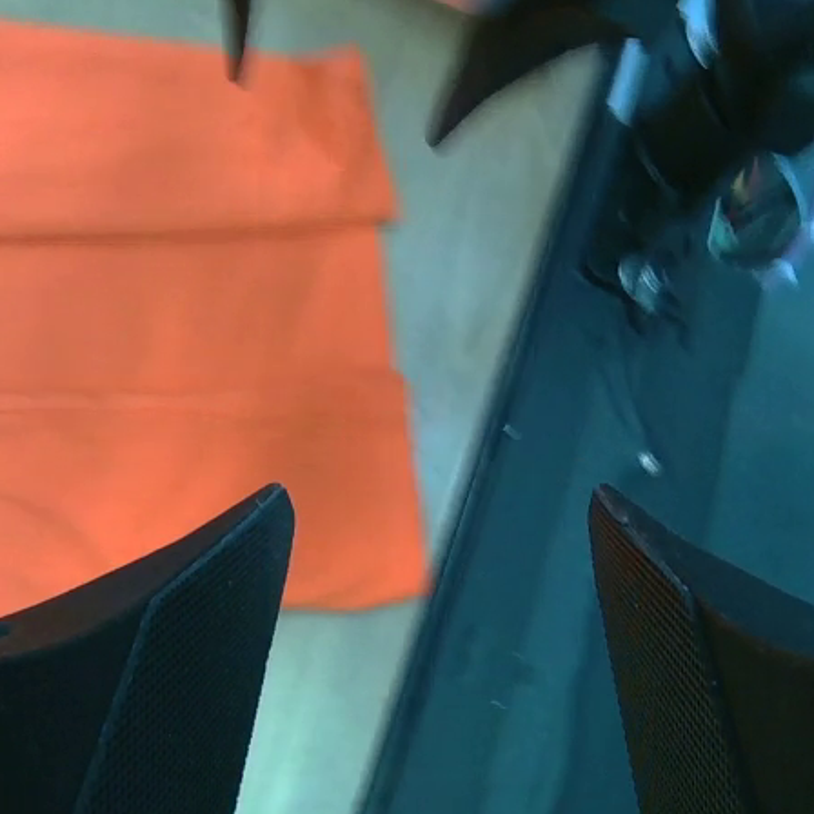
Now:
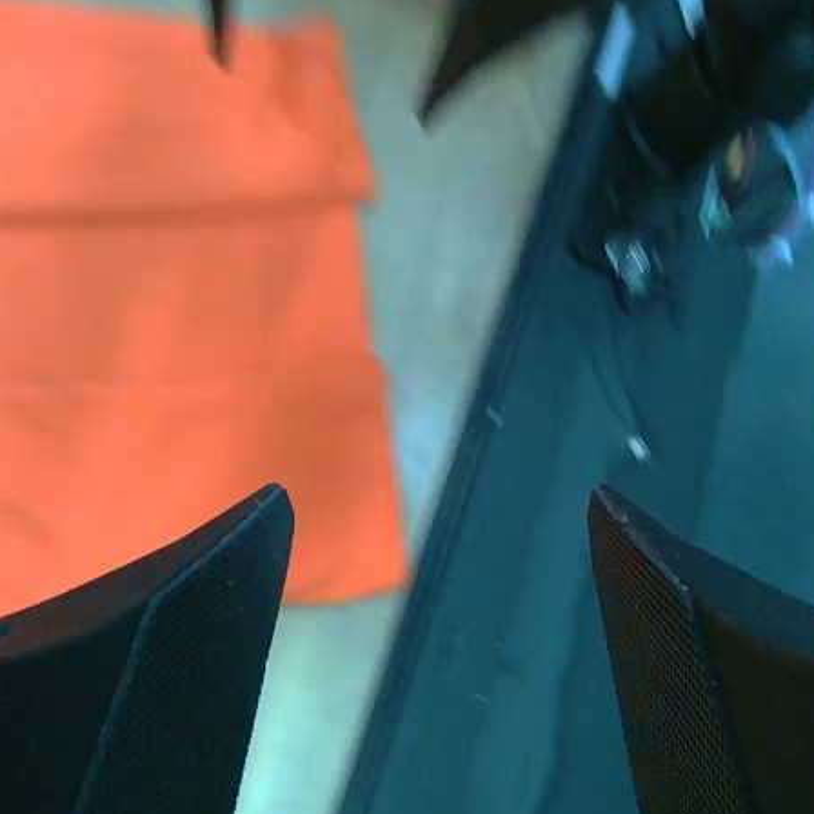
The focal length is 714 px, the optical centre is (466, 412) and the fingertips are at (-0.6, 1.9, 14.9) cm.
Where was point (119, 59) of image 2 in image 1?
[138, 82]
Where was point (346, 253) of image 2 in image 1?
[368, 272]
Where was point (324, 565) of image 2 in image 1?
[347, 573]
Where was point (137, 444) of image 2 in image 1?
[160, 452]
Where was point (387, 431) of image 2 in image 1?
[408, 443]
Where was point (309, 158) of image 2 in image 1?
[333, 182]
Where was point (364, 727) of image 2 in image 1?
[384, 732]
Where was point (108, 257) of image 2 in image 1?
[130, 272]
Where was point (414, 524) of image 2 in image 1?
[434, 535]
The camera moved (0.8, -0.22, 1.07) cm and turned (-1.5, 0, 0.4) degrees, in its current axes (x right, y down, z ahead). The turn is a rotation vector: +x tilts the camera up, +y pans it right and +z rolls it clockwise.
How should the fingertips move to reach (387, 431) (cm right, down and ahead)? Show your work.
Match in image 1: (408, 443)
Lens distortion: small
Without the rotation = (408, 443) rotated by (1.5, 0, -0.4) degrees = (408, 425)
Parallax in x = 408 - 387 = 21 px
Pixels from centre = 408 - 466 = -58 px
Depth = (focal length * move right - pixels from centre * move ahead) / parallax = (714 * 0.8 - (-58) * 1.07) / 21 = (571.2 - (-62.06)) / 21 = 633.26 / 21 = 30.2 cm
Right of the camera = (x - centre x) * depth / focal length = (387 - 466) * 30.2 / 714 = -3.3 cm
Down from the camera = (y - centre y) * depth / focal length = (431 - 412) * 30.2 / 714 = 0.8 cm
From the fingertips = (right, down, depth) - fingertips = (-3.3, 0.8, 30.2) - (-0.6, 1.9, 14.9) = (-2.7, -1.1, 15.3) cm
Between the fingers? no
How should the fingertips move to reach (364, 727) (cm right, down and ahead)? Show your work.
Match in image 1: (384, 732)
Lens distortion: small
Without the rotation = (384, 732) rotated by (1.5, 0, -0.4) degrees = (387, 710)
Parallax in x = 387 - 364 = 23 px
Pixels from centre = 387 - 466 = -79 px
Depth = (focal length * move right - pixels from centre * move ahead) / parallax = (714 * 0.8 - (-79) * 1.07) / 23 = (571.2 - (-84.53)) / 23 = 655.73 / 23 = 28.5 cm
Right of the camera = (x - centre x) * depth / focal length = (364 - 466) * 28.5 / 714 = -4.1 cm
Down from the camera = (y - centre y) * depth / focal length = (727 - 412) * 28.5 / 714 = 12.6 cm
From the fingertips = (right, down, depth) - fingertips = (-4.1, 12.6, 28.5) - (-0.6, 1.9, 14.9) = (-3.5, 10.7, 13.6) cm
Between the fingers? no
